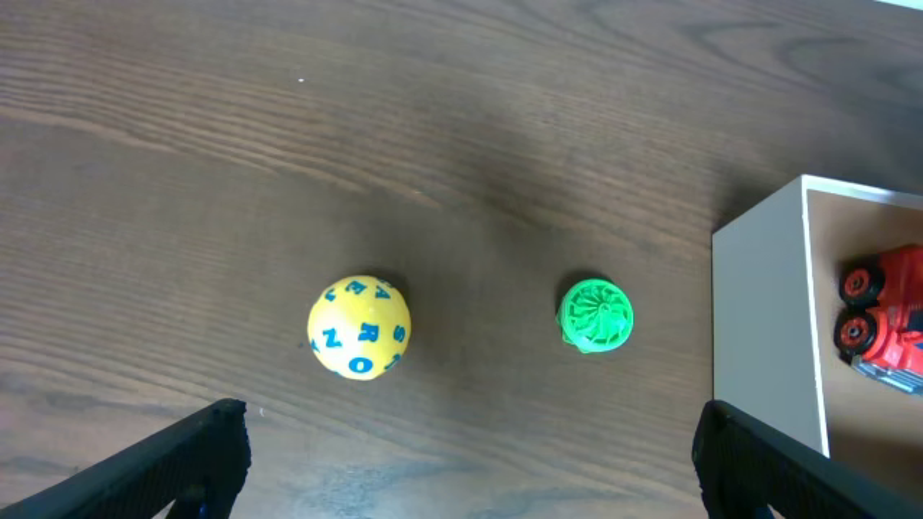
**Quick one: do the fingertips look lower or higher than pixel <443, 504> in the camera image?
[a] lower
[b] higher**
b

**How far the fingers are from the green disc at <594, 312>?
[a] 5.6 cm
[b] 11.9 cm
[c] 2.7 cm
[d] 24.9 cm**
d

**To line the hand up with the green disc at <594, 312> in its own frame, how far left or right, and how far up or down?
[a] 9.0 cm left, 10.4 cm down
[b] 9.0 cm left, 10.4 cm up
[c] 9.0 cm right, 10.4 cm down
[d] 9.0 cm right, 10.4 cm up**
c

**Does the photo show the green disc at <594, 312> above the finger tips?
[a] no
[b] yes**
b

